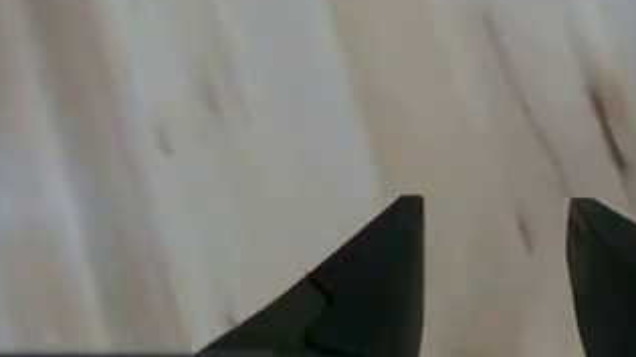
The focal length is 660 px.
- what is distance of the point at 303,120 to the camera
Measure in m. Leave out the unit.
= 0.241
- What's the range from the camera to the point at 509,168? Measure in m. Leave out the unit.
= 0.212
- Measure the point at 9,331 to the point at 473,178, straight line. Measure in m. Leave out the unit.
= 0.212
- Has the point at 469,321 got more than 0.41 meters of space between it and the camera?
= No
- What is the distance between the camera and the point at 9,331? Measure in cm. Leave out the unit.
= 31.0
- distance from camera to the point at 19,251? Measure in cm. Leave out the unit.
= 30.2
